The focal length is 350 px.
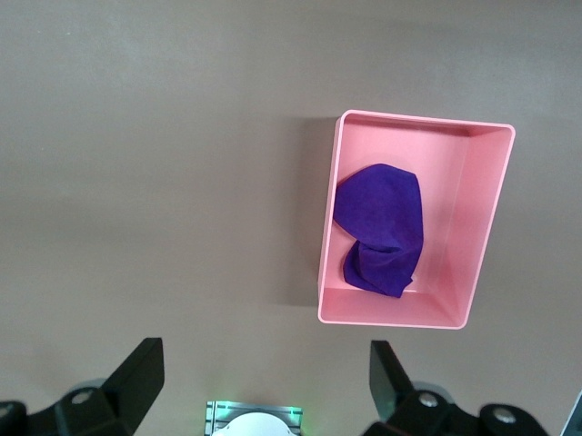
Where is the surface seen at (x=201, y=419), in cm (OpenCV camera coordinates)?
(-19.0, 41.4, 72.2)

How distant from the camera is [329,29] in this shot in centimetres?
51.9

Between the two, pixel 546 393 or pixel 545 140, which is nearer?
pixel 545 140

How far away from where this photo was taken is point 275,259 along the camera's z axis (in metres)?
0.623

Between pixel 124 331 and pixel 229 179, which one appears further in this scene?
pixel 124 331

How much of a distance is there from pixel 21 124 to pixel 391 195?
59.6 centimetres

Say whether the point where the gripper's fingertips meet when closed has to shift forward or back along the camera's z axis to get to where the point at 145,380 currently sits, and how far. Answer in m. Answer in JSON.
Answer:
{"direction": "back", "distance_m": 0.032}

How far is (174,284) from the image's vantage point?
24.82 inches

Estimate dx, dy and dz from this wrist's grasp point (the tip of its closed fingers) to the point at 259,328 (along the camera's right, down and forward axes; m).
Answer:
(-0.053, 0.146, 0.499)

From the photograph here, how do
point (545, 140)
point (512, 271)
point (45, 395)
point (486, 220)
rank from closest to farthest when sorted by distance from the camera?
point (486, 220) < point (545, 140) < point (512, 271) < point (45, 395)

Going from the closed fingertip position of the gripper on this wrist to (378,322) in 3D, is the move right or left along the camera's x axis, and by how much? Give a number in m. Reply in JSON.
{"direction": "right", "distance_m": 0.146}

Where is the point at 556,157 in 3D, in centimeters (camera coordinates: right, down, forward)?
(44.3, -10.4, 58.7)

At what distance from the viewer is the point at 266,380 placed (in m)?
0.699

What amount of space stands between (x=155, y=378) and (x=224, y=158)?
1.502 ft

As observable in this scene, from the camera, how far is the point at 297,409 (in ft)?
2.371

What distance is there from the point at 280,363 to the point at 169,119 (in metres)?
0.491

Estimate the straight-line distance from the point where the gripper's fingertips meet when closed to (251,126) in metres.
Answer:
0.446

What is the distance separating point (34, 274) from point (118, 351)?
0.204 meters

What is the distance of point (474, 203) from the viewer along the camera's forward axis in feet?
1.815

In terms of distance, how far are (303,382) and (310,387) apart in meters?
0.019

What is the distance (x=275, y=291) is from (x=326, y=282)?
94 mm

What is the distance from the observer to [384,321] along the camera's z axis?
55.8 cm

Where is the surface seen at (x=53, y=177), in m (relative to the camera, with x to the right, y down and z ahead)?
(-0.391, -0.068, 0.567)

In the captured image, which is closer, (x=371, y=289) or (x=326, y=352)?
(x=371, y=289)

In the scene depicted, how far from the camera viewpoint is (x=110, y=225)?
594 millimetres

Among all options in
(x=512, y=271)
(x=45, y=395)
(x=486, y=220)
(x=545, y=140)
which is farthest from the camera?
(x=45, y=395)

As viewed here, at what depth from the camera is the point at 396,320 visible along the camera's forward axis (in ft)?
1.850
